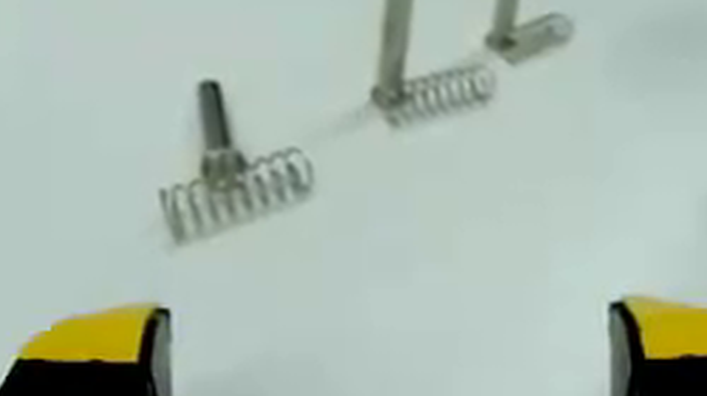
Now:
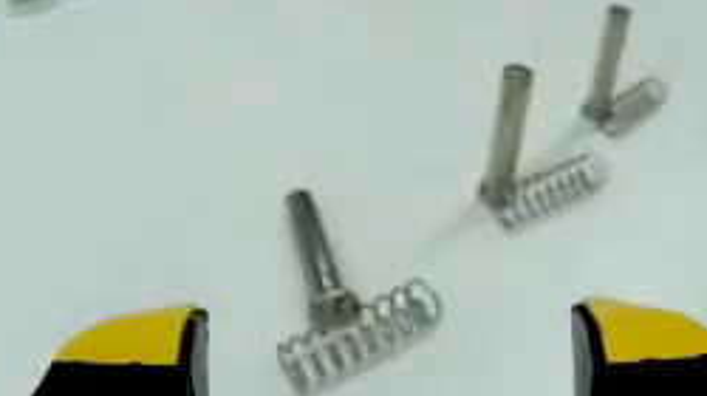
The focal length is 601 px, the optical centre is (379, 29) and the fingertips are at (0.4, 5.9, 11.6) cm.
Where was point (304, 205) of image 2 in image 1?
[211, 93]
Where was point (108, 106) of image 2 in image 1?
[53, 23]
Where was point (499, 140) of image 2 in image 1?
[387, 46]
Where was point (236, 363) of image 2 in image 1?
[125, 224]
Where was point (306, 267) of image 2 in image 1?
[208, 144]
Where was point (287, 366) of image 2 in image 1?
[167, 212]
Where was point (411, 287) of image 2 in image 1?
[289, 154]
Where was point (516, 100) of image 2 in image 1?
[399, 2]
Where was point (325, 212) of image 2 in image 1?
[230, 99]
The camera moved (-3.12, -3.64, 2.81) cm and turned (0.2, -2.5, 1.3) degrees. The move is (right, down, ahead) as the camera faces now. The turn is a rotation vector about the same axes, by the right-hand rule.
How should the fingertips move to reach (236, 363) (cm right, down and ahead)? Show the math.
Match in image 1: (125, 224)
Lens distortion: too large to triangulate
Depth by eye: about 15.8 cm
Right of the camera: about -4.4 cm
Down from the camera: about 10.1 cm
From the fingertips = (right, down, depth) - fingertips = (-4.4, 10.1, 15.8) - (0.4, 5.9, 11.6) = (-4.8, 4.2, 4.2) cm
Between the fingers? no
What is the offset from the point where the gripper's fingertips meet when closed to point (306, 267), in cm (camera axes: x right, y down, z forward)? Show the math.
Match in image 1: (208, 144)
Lens distortion: too large to triangulate
Depth by eye: about 18.5 cm
Right of the camera: about -2.4 cm
Down from the camera: about 7.8 cm
From the fingertips = (right, down, depth) - fingertips = (-2.4, 7.8, 18.5) - (0.4, 5.9, 11.6) = (-2.8, 1.9, 6.9) cm
Between the fingers? no
